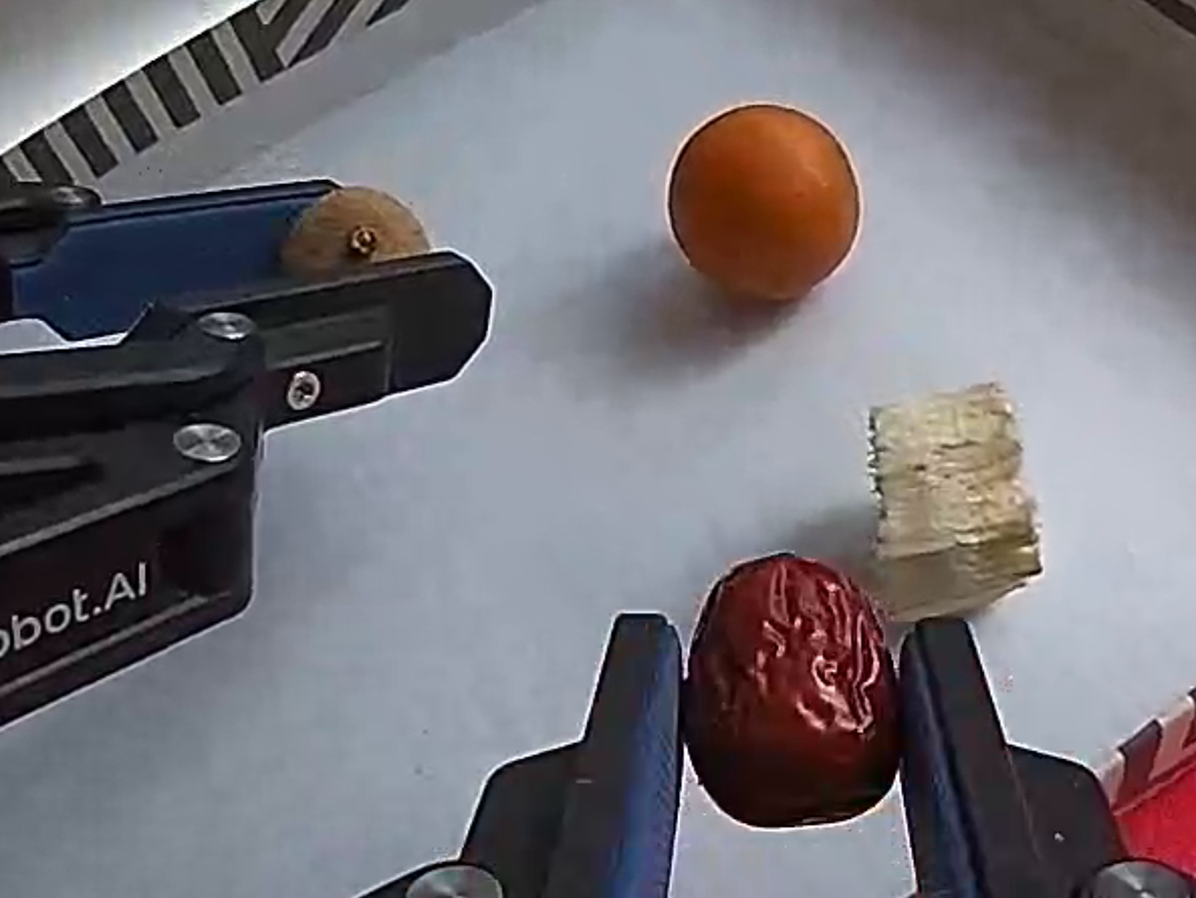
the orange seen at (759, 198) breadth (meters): 0.031
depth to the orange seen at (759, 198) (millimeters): 200
